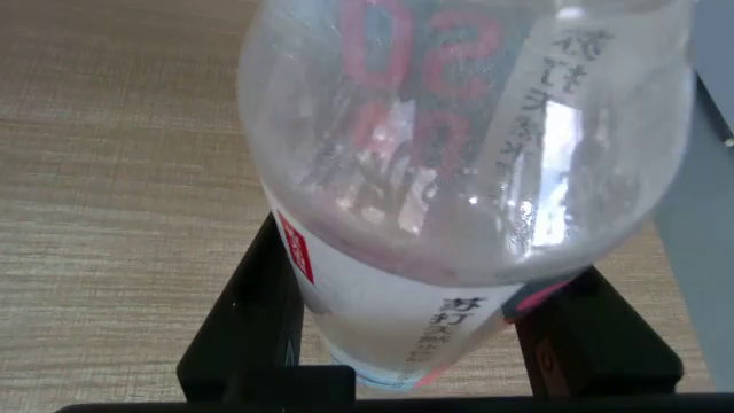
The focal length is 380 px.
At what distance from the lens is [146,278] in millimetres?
168

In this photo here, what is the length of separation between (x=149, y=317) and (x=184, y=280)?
0.067 ft

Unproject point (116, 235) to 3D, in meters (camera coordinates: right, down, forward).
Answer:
(-0.116, 0.014, 0.173)

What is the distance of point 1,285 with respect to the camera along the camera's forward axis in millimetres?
152

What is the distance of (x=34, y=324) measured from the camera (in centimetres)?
15.0

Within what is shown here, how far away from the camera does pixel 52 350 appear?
0.487 feet

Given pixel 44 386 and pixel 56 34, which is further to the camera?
pixel 56 34

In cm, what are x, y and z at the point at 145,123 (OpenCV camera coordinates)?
(-11.8, -4.4, 19.8)

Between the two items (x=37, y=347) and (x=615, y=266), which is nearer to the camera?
(x=37, y=347)

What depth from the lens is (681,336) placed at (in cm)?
21.9

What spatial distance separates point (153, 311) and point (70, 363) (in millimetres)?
34

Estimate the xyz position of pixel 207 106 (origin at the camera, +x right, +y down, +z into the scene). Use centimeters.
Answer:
(-9.0, -5.7, 21.1)

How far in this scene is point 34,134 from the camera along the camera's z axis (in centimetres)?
17.9

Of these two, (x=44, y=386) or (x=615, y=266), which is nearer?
(x=44, y=386)

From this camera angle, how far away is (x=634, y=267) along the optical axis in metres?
0.233

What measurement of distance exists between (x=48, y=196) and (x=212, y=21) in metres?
0.139

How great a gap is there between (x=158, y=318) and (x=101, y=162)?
84 mm

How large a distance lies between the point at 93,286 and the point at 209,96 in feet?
0.377

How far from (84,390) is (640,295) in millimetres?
293

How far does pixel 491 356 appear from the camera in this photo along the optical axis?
0.625 feet

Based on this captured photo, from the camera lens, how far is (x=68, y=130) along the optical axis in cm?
18.5
